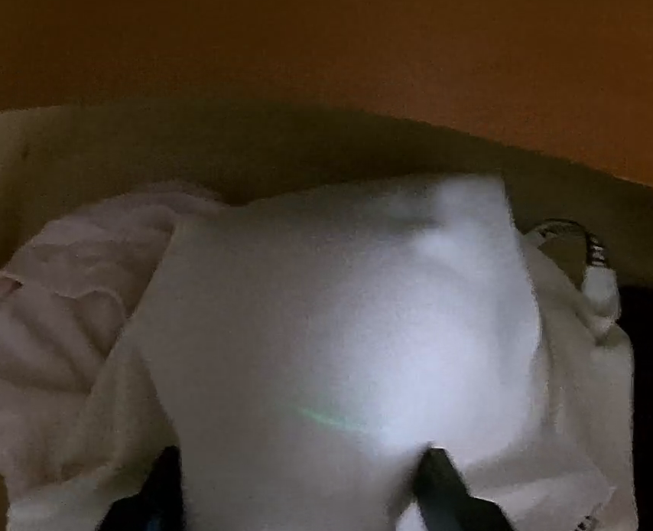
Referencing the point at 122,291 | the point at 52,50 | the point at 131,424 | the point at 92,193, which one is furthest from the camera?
the point at 92,193

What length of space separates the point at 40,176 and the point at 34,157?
1.0 centimetres

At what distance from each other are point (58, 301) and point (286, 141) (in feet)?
0.385

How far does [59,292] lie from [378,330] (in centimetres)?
11.2

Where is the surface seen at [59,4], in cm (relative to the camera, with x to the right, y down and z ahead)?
(-5.0, -5.4, 7.1)

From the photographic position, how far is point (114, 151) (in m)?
0.204

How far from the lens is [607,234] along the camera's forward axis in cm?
19.7

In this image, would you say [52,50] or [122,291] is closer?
[52,50]

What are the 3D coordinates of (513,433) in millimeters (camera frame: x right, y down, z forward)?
(54, 46, 121)

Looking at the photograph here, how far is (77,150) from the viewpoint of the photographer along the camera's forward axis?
204 millimetres

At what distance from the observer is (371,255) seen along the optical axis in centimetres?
11.0

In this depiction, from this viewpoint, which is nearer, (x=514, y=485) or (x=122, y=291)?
(x=514, y=485)

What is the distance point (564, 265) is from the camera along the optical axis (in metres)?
0.189

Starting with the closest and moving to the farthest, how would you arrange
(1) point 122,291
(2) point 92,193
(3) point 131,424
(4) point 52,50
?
(4) point 52,50 → (3) point 131,424 → (1) point 122,291 → (2) point 92,193

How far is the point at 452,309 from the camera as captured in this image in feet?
0.364

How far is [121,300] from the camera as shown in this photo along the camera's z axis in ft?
0.466

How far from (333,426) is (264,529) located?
0.092 feet

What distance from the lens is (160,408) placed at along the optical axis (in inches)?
4.22

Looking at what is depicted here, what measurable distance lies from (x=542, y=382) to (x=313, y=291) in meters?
0.082

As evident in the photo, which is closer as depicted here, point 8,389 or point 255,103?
point 8,389

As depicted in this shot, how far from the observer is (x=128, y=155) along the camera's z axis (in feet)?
0.664

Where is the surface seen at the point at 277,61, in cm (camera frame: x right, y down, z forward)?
(-0.9, -4.0, 8.5)
